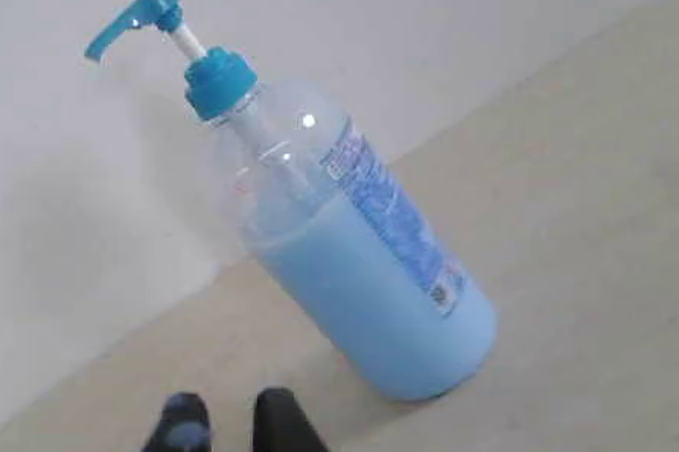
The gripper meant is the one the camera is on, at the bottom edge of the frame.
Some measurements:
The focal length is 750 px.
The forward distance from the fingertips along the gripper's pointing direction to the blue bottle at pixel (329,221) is 9.4 inches.
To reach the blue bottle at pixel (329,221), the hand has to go right.
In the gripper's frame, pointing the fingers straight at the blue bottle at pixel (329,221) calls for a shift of 2.0 inches right and 1.7 inches down.
